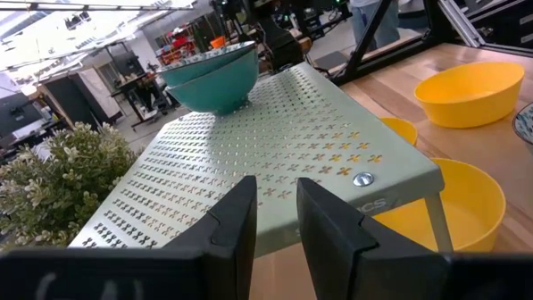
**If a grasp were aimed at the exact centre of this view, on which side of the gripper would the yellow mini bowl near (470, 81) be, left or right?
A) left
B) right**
B

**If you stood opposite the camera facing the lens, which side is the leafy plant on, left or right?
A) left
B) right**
B

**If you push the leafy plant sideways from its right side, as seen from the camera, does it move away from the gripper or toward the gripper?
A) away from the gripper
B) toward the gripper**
A

